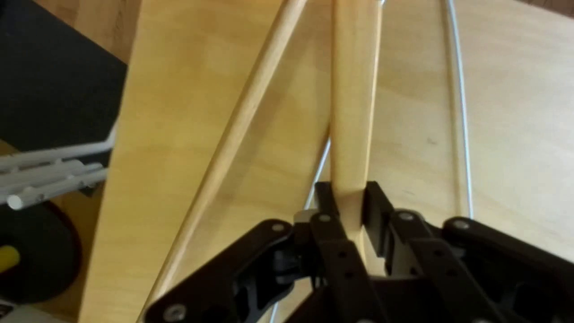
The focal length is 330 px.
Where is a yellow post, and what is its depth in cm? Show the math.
Position in the image: (9, 252)
Edges: (10, 246), (10, 268)
Apparent size = 268 - 246 = 22 px
True size ≈ 6.3 cm
Distance = focal length × true size / apparent size = 330 × 6.3 / 22 = 94.5 cm
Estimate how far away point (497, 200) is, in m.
0.182
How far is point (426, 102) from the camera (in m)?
0.176
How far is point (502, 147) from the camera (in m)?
0.177
